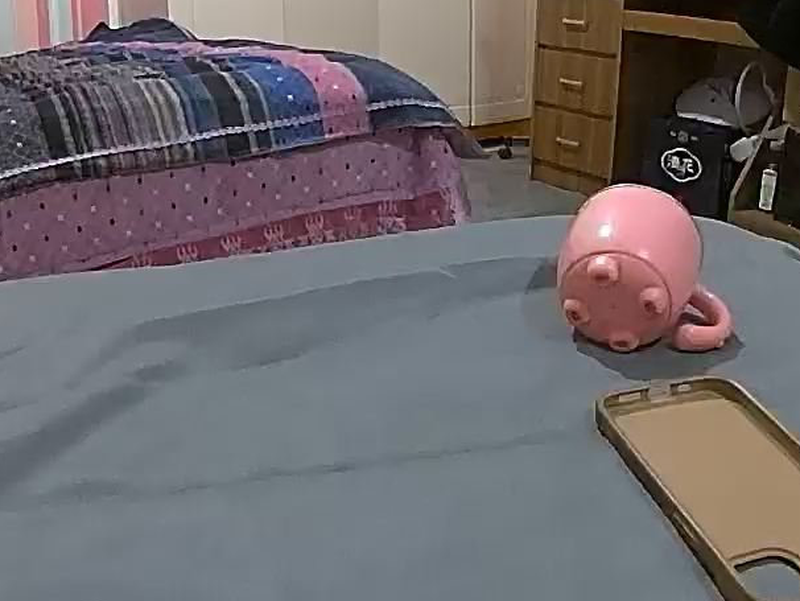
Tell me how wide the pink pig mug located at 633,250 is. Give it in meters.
0.077
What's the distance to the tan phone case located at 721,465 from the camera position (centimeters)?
33.1
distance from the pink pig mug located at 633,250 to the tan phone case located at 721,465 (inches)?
5.1
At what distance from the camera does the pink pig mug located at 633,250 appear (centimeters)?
40.8
